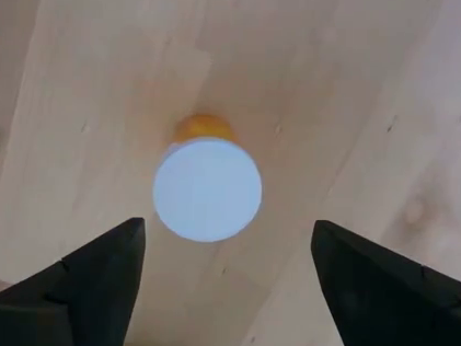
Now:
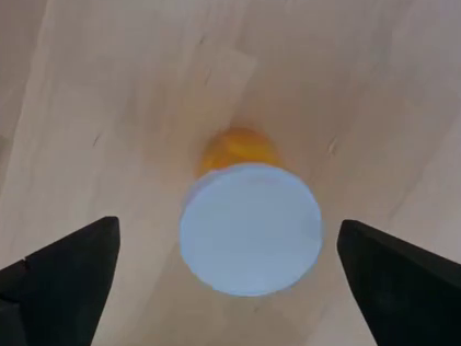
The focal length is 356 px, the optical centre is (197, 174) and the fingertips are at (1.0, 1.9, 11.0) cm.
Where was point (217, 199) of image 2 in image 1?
[178, 168]
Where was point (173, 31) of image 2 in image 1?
[144, 34]
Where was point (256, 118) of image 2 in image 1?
[216, 106]
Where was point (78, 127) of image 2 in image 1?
[66, 117]
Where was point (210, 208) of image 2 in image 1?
[173, 175]
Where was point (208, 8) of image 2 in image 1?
[173, 14]
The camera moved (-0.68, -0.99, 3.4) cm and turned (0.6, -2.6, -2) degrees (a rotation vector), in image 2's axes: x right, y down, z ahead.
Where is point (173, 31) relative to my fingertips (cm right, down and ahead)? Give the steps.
Match in image 1: (144, 34)
Lens distortion: small
With the camera's turn undone = (144, 34) rotated by (-0.6, 2.6, 2) degrees = (165, 38)
Disparity in x = 165 - 173 = -8 px, too small to triangulate
Depth by eye: about 15.3 cm
Right of the camera = (x - centre x) * depth / focal length = (173 - 197) * 15.3 / 356 = -1.0 cm
Down from the camera = (y - centre y) * depth / focal length = (31 - 174) * 15.3 / 356 = -6.1 cm
Offset = (right, down, depth) - fingertips = (-1.0, -6.1, 15.3) - (1.0, 1.9, 11.0) = (-2.0, -8.0, 4.3) cm
If I closed now, would that point be between the fingertips? no
